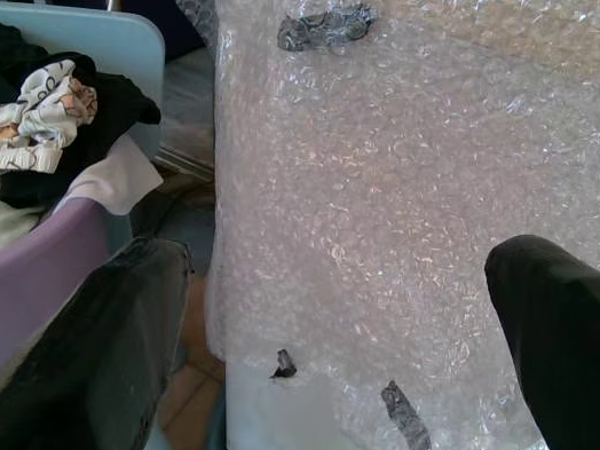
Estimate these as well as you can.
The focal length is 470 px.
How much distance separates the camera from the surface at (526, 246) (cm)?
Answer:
9.2 centimetres.
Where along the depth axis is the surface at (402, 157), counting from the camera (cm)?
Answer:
23.9 centimetres.
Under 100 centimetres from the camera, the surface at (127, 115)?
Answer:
Yes.
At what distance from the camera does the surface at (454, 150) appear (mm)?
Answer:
222 millimetres.
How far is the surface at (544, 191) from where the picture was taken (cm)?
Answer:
20.6 centimetres.
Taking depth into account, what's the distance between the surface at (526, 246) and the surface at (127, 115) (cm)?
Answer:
40.4 centimetres.
